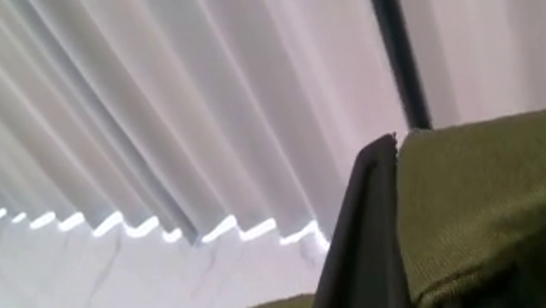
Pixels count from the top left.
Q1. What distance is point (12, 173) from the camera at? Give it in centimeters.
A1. Maybe 219.9 centimeters.

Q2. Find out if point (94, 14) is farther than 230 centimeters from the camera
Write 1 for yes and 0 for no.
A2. 0

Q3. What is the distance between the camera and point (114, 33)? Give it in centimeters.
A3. About 147.8 centimeters from the camera.

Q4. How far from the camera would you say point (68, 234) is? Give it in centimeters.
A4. 224.3 centimeters or so.

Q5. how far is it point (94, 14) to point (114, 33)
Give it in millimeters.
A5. Roughly 63 millimeters in a straight line.

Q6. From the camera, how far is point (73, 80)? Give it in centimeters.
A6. It's about 165.5 centimeters away.

